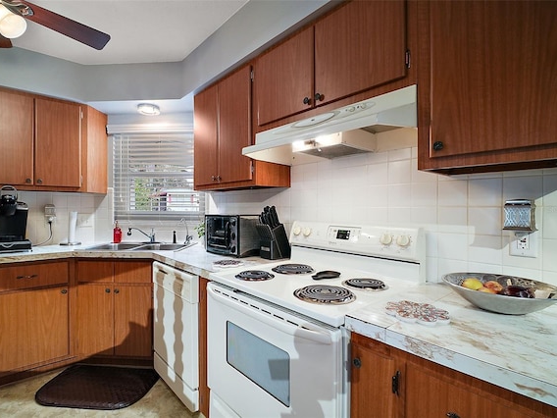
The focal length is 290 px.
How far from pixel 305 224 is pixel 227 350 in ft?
2.77

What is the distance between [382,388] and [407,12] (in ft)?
4.44

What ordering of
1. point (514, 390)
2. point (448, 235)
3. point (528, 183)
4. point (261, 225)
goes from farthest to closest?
point (261, 225) > point (448, 235) > point (528, 183) > point (514, 390)

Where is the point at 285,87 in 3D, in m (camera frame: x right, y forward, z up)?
(0.04, 1.63, 0.68)

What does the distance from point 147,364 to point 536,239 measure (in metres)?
2.60

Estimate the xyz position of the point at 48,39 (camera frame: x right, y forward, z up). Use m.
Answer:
(-1.72, 2.10, 1.27)

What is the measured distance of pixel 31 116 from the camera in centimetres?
230

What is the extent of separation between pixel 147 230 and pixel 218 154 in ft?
4.26

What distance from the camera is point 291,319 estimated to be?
1058 mm

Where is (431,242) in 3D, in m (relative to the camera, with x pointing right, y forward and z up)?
(0.71, 1.37, -0.16)

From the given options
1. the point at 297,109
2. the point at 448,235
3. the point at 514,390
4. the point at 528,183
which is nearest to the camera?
the point at 514,390

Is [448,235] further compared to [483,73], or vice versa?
[448,235]

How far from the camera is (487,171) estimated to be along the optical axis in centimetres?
118

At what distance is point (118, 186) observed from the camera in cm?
288

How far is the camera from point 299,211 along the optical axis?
6.54ft

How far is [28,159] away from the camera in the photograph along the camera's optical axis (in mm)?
2290

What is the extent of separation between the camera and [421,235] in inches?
52.5

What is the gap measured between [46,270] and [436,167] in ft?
8.64

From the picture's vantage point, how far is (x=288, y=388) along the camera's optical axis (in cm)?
107

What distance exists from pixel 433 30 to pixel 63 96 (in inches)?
109

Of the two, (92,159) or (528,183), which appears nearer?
(528,183)

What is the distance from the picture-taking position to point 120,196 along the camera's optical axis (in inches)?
113
